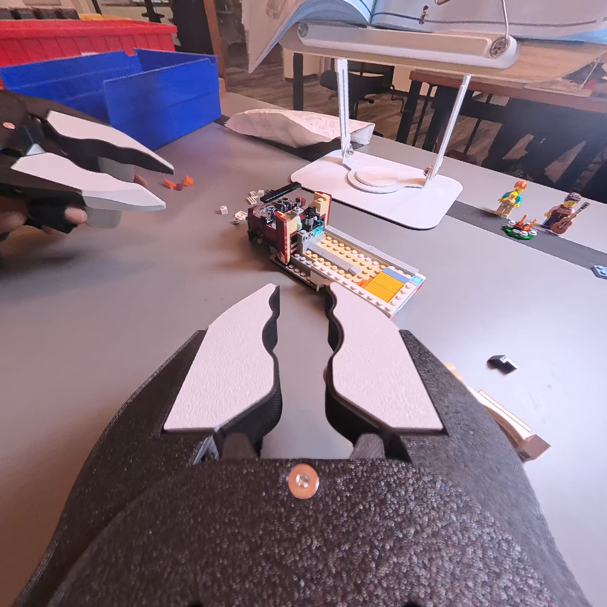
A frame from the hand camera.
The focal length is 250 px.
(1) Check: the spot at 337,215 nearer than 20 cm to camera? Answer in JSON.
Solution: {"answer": false}
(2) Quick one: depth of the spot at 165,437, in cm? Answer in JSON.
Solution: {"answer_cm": 6.1}
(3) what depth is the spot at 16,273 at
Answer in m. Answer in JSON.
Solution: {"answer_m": 0.249}
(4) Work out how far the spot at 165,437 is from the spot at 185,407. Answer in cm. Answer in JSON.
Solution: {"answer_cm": 0.8}
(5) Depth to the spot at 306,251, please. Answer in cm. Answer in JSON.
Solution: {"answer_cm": 24.8}
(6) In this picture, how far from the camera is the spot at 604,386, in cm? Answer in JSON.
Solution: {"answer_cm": 18.8}
